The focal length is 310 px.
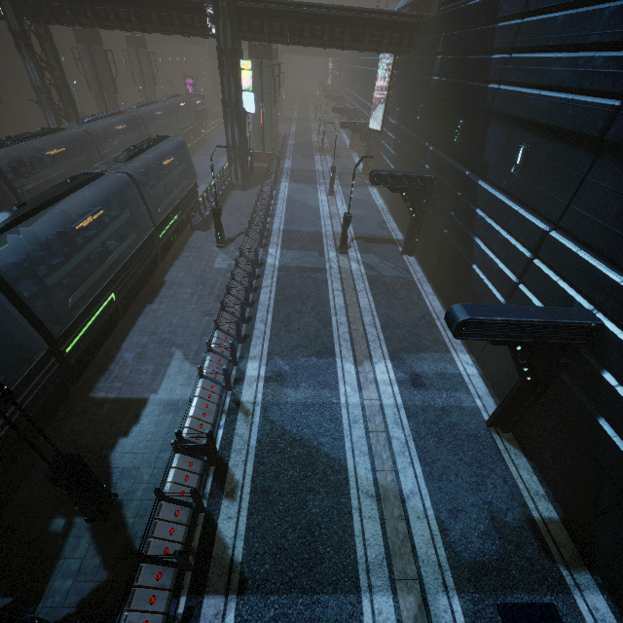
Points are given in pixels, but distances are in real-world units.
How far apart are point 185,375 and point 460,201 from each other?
1404cm

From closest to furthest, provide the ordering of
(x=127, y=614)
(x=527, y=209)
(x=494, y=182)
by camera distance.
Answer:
(x=127, y=614) < (x=527, y=209) < (x=494, y=182)

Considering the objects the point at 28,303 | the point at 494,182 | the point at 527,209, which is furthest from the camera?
the point at 494,182

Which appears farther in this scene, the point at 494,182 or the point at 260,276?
the point at 260,276

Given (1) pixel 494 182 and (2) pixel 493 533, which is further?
(1) pixel 494 182

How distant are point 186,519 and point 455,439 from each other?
828 cm

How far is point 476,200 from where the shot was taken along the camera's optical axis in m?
13.1

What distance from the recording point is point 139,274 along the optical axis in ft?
48.1

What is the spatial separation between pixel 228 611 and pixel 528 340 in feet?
30.5

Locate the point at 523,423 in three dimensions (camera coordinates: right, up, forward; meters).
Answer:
(6.99, -3.71, 10.29)

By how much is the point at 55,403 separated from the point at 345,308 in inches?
458

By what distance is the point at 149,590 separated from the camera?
21.3 ft

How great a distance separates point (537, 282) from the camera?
31.6 feet

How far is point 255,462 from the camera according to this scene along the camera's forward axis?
30.3ft

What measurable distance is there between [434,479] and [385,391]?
3.21 meters

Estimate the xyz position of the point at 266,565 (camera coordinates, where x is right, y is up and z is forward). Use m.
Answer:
(-1.08, -6.02, 7.40)

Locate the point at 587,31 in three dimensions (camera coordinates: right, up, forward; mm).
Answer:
(7344, 7447, 8289)

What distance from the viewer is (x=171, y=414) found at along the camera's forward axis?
405 inches

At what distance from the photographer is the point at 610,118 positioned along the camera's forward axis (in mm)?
7633

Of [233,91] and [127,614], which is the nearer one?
[127,614]

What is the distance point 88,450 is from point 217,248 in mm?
12747

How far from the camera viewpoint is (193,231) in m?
20.8

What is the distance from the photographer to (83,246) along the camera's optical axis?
11.8m
